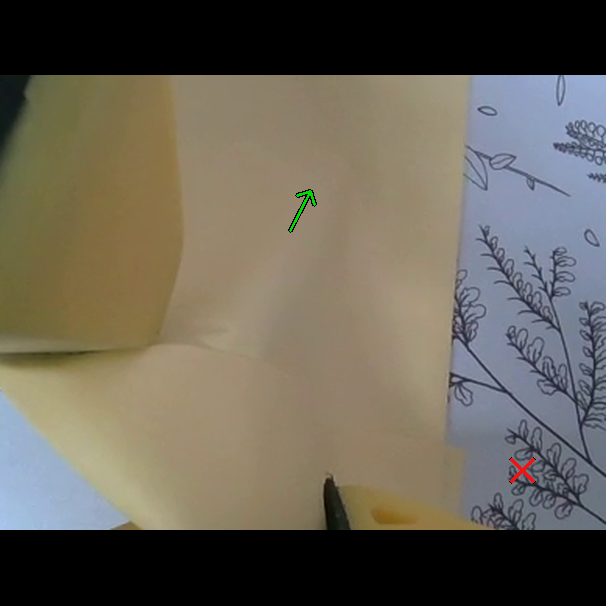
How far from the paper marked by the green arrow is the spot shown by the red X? 2.8 inches
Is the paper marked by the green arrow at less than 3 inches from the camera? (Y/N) N
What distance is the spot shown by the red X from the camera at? 4.8 inches
